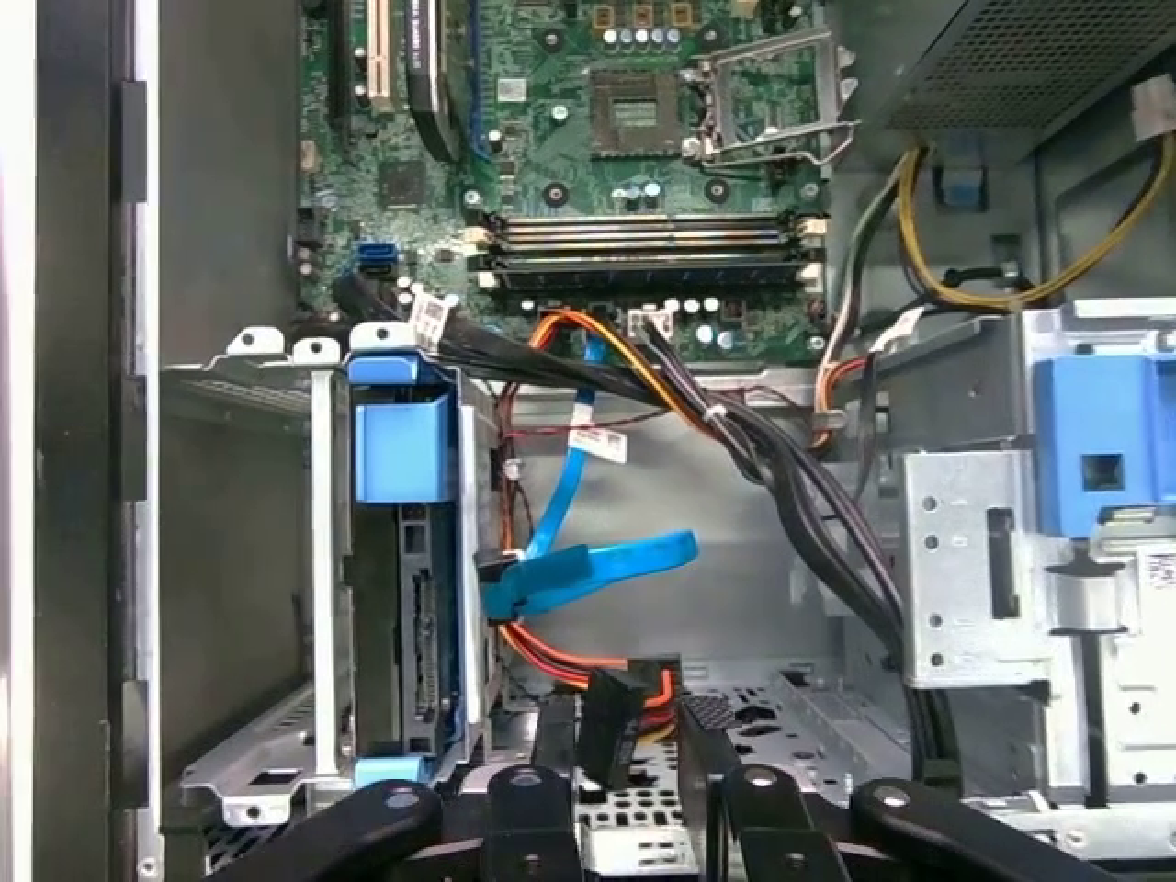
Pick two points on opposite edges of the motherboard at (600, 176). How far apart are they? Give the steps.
True span ≈ 24.2 cm
Edge pixels: (301, 166), (824, 184)
Apparent span = sqrt((824 - 301)^2 + (184 - 166)^2) = 523 px
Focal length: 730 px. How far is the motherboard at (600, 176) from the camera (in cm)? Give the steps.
Distance = focal length * true span / apparent span = 730 * 24.2 / 523 = 33.8 cm
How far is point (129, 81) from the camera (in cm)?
18.4
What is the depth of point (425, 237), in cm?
33.6
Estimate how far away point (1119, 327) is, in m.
0.185
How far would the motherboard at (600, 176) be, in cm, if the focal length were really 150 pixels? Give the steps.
Distance = focal length * true span / apparent span = 150 * 24.2 / 523 = 6.9 cm
